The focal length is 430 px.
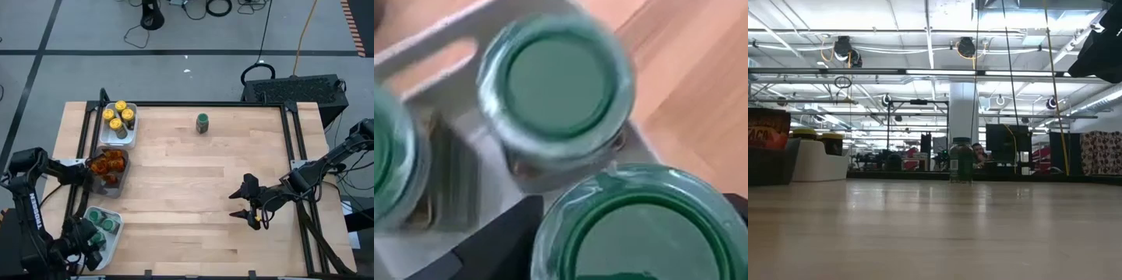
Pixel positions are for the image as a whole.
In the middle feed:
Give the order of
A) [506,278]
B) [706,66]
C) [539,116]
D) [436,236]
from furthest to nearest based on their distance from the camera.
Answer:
[706,66] > [436,236] > [539,116] > [506,278]

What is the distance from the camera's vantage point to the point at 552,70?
0.12m

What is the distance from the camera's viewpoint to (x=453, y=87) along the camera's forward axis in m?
0.20

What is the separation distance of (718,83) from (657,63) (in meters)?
0.04

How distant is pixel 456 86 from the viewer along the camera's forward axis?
0.20 m

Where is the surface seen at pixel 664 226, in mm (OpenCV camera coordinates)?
(19, 16, 79)

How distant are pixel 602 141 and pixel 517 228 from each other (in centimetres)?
4.0

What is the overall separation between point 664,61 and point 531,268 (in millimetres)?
184

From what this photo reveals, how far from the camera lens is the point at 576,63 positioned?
0.12 m

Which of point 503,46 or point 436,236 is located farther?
point 436,236

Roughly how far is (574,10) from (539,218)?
0.312 feet

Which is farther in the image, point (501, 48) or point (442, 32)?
point (442, 32)

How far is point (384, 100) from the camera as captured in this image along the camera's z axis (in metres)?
0.12

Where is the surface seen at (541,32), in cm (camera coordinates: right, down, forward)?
(-0.5, -3.0, 11.9)

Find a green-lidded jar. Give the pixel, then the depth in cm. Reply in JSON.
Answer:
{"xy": [644, 267], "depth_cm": 7.7}

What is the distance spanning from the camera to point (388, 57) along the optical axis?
15.6cm

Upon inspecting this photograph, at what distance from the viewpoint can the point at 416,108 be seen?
197mm

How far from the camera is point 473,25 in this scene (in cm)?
16.3
